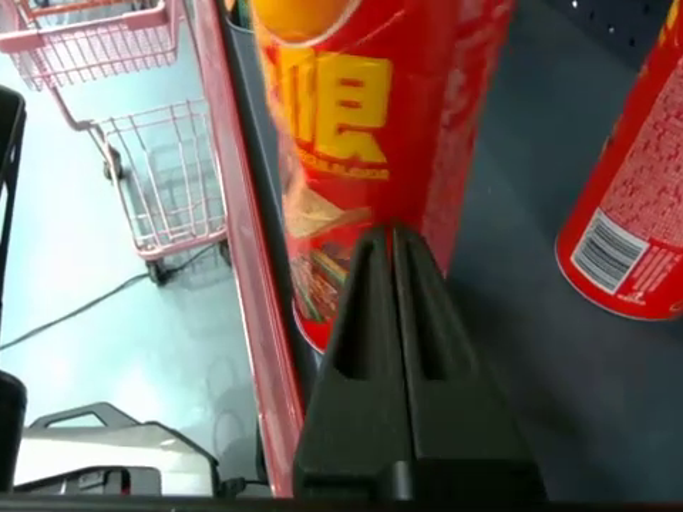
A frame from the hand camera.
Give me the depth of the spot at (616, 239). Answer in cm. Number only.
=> 19
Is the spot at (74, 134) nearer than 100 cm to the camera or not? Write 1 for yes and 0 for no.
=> 0
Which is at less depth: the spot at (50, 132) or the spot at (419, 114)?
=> spot at (419, 114)
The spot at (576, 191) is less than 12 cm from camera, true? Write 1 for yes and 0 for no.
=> 0
